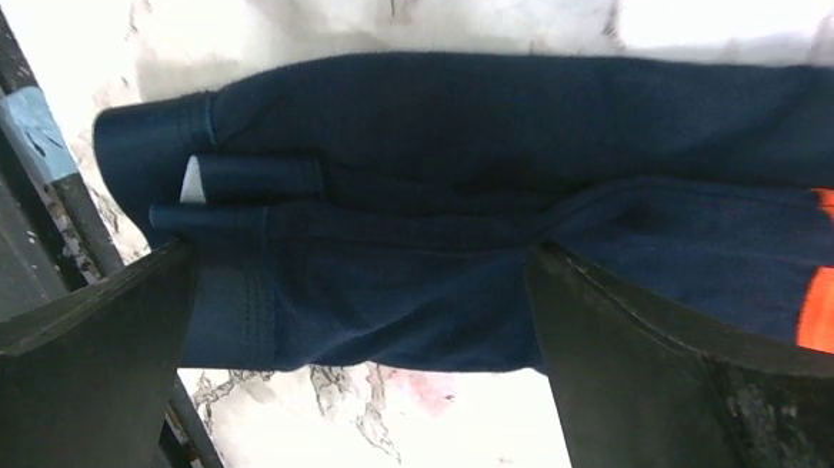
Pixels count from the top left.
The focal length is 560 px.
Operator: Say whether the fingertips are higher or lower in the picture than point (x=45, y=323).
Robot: higher
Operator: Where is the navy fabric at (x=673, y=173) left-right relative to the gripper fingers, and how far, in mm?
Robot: right by 79 mm
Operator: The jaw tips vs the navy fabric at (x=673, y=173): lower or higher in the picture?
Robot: lower
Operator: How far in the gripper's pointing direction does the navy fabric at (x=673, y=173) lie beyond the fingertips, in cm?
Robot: roughly 0.8 cm
